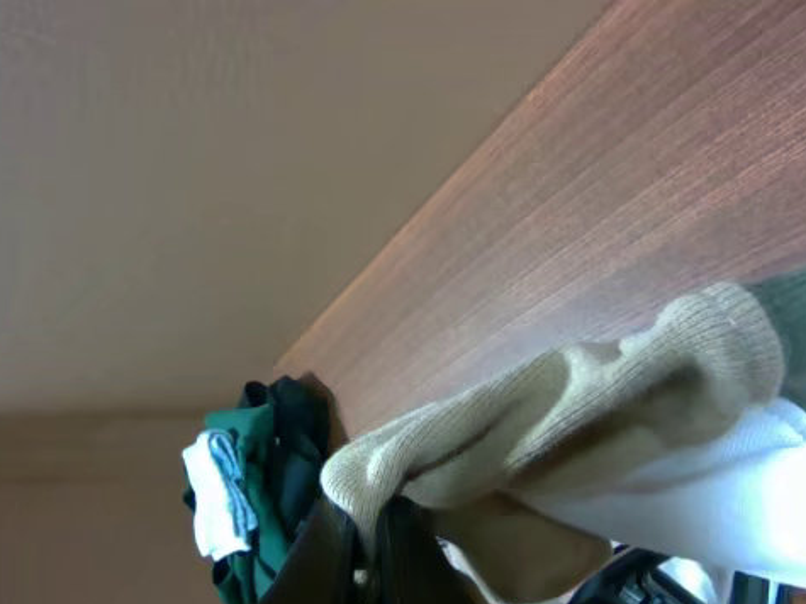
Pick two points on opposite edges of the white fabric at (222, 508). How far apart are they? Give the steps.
Actual size ≈ 14.2 cm
Opposite edges: (209, 432), (230, 554)
Apparent size = √((230 − 209)² + (554 − 432)²) = 124 px
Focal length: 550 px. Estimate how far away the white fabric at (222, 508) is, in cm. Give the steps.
Distance from the camera = focal length × actual size / apparent size = 550 × 14.2 / 124 = 63.0 cm
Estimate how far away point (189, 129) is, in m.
0.423
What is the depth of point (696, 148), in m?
0.322
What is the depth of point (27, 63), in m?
0.353
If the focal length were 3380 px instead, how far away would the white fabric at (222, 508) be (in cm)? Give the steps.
Distance from the camera = focal length × actual size / apparent size = 3380 × 14.2 / 124 = 387.1 cm
